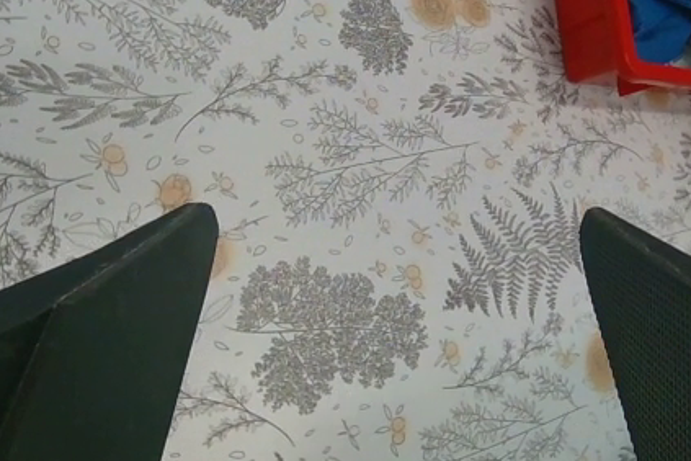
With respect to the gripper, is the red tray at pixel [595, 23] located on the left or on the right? Right
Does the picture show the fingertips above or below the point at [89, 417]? Above
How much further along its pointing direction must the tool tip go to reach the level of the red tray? 12.5 inches
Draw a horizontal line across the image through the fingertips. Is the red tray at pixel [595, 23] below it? No
